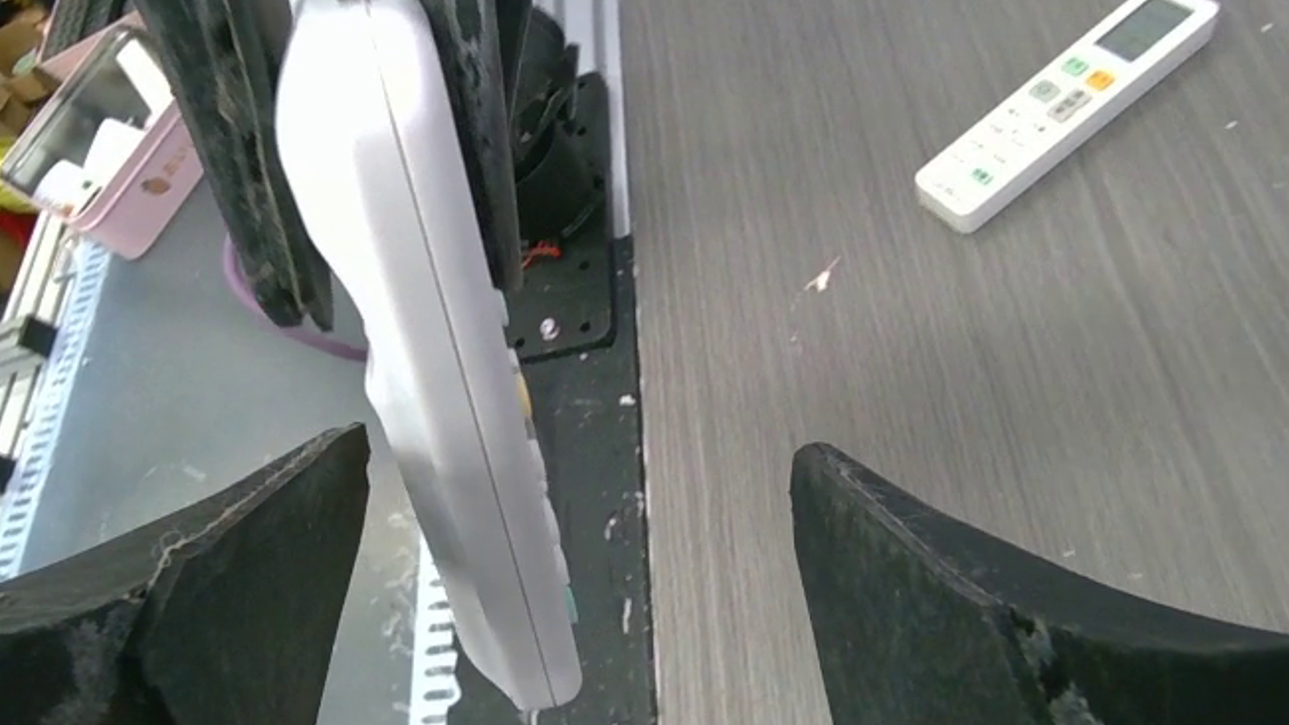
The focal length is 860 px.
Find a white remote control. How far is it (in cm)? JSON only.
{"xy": [1151, 34], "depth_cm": 39.2}
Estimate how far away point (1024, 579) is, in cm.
8.4
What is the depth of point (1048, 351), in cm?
36.9
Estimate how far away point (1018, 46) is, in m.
0.440
